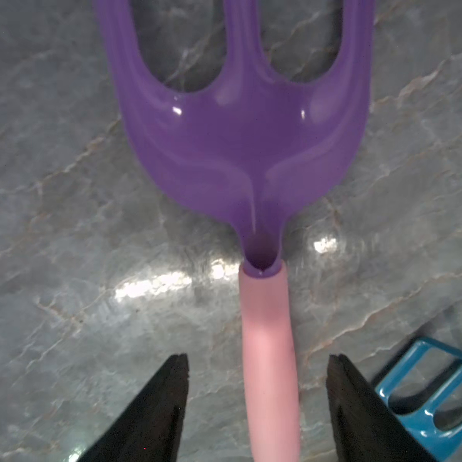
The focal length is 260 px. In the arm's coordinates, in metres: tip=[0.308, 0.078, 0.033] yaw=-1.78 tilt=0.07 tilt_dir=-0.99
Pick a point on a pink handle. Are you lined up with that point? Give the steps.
Pink handle: pixel (268, 354)
Spot straight below the gripper: (256, 364)
Error right in the picture ≈ 0.004 m
Error up in the picture ≈ 0.005 m
Picture right, in the arm's axes = (cos(yaw), sin(yaw)) = (cos(-1.78), sin(-1.78)) = (-0.208, -0.978)
Picture up, in the arm's axes = (-sin(yaw), cos(yaw)) = (0.978, -0.208)
Move = error right * picture right + error up * picture up = 0.004 * (-0.208, -0.978) + 0.005 * (0.978, -0.208) = (0.004, -0.005) m
Target = tip + move = (0.308, 0.078) + (0.004, -0.005) = (0.312, 0.073) m
Length of the move = sqrt(0.004^2 + (-0.005)^2) = 0.006 m
Lined up (within 0.02 m)? 0.006 < 0.02, so yes
